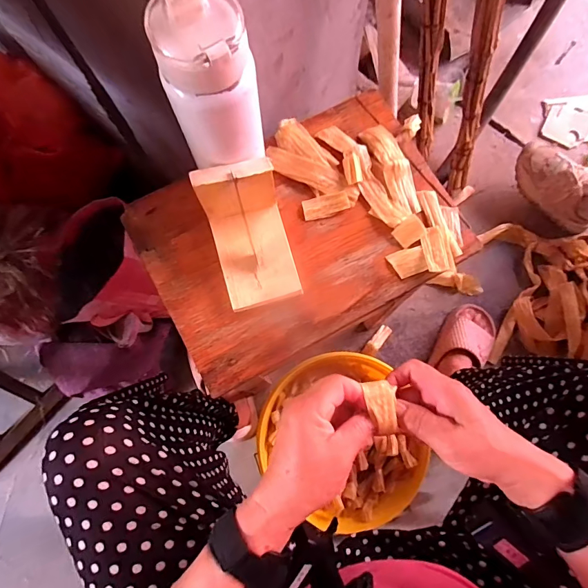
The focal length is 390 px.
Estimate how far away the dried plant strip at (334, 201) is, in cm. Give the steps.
Opposite edges: (302, 212), (359, 195)
Physical span ≈ 6.7 cm
Span in the image = √((359 - 302)² + (212 - 195)²) = 59 px
Distance = focal length × physical span / span in the image = 390 × 6.7 / 59 = 44.3 cm
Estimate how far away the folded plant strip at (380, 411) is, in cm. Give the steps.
Opposite edges: (377, 380), (386, 436)
Physical span ≈ 4.6 cm
Span in the image = √((386 - 377)² + (436 - 380)²) = 57 px
Distance = focal length × physical span / span in the image = 390 × 4.6 / 57 = 31.5 cm
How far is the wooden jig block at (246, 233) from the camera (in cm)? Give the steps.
Opposite edges: (226, 165), (265, 304)
Physical span ≈ 14.4 cm
Span in the image = √((265 - 226)² + (304 - 165)²) = 144 px
Distance = focal length × physical span / span in the image = 390 × 14.4 / 144 = 39.0 cm
